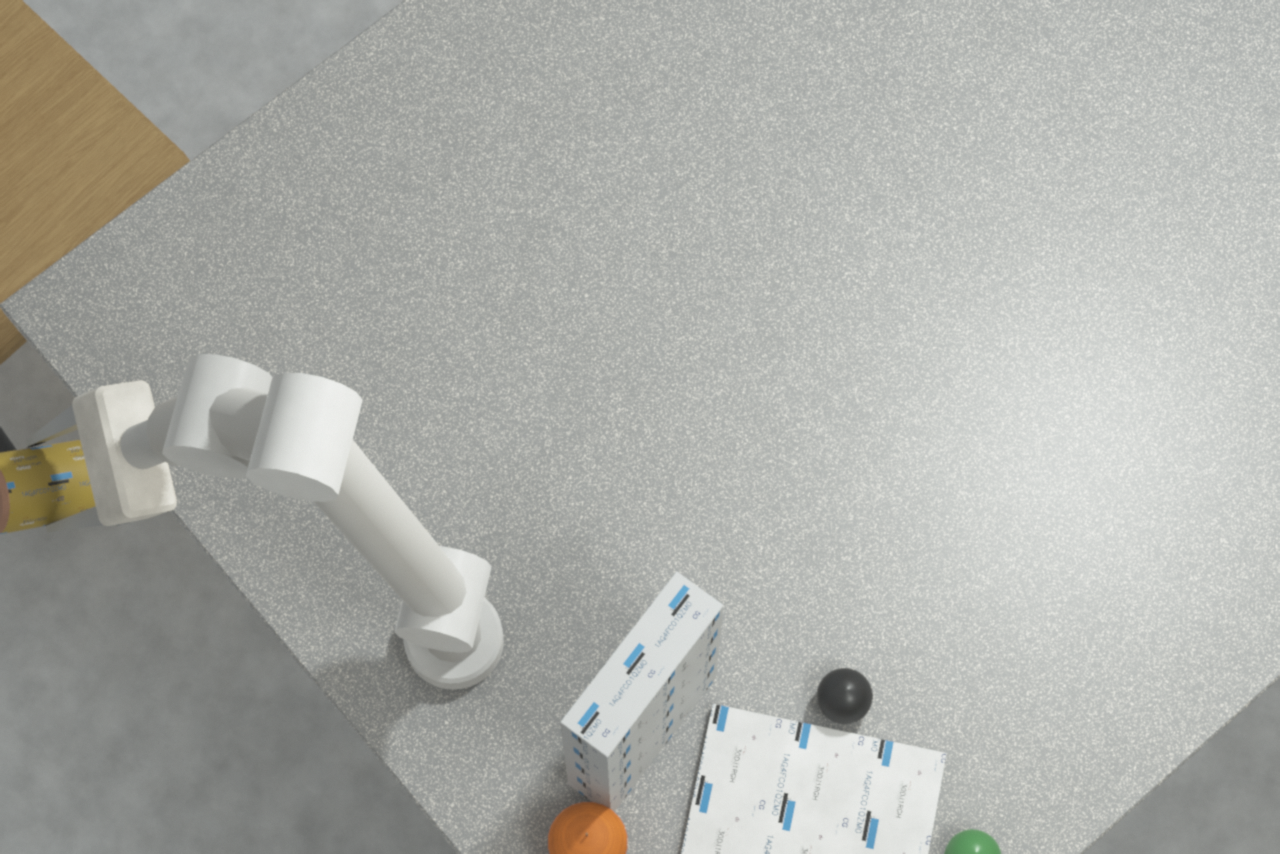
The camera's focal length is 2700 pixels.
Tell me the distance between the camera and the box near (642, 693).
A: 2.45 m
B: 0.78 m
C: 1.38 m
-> A
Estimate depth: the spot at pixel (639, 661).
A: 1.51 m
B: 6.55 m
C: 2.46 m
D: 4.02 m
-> C
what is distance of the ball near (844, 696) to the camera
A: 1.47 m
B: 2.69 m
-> B
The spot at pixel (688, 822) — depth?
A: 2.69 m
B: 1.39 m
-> A
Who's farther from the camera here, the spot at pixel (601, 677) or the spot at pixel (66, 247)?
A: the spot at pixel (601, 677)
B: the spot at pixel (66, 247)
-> B
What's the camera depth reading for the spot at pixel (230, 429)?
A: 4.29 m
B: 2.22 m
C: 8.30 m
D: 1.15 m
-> B
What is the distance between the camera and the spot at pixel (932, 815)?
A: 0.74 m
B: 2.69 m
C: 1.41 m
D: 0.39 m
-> B
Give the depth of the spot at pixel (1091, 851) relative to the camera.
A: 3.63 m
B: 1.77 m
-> A
